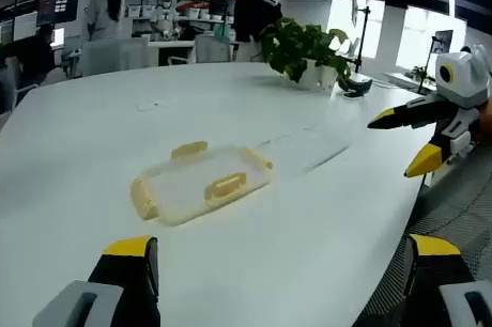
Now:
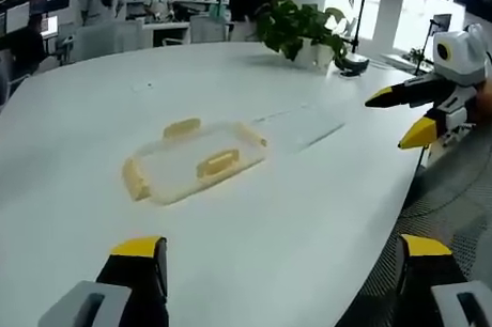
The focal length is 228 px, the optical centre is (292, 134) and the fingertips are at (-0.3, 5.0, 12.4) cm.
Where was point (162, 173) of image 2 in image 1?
[171, 194]
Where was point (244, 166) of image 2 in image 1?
[251, 189]
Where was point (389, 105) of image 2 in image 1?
[392, 126]
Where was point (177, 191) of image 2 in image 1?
[185, 212]
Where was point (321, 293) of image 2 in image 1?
[326, 310]
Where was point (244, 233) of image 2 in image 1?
[251, 254]
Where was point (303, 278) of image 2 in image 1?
[308, 296]
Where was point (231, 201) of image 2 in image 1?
[238, 223]
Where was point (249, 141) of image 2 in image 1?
[255, 164]
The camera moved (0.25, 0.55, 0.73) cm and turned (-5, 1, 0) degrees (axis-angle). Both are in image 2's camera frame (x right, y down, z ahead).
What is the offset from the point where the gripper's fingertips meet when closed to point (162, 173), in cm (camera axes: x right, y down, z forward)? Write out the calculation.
Match in image 1: (171, 194)
Lens distortion: too large to triangulate
Estimated depth: about 24.8 cm
Right of the camera: about -16.2 cm
Down from the camera: about 4.9 cm
From the fingertips = (right, down, depth) - fingertips = (-16.2, 4.9, 24.8) - (-0.3, 5.0, 12.4) = (-15.9, -0.1, 12.4) cm
Is that point where the fingertips would close? no
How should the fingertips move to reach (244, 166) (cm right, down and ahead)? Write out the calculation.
Match in image 1: (251, 189)
Lens distortion: small
Without the rotation = (251, 189) rotated by (5, -1, 0) degrees = (248, 168)
Shift in x = 248 - 244 = 4 px, too small to triangulate
Estimated depth: about 29.5 cm
Right of the camera: about -6.4 cm
Down from the camera: about 4.3 cm
From the fingertips = (right, down, depth) - fingertips = (-6.4, 4.3, 29.5) - (-0.3, 5.0, 12.4) = (-6.1, -0.7, 17.1) cm
Is that point where the fingertips would close? no
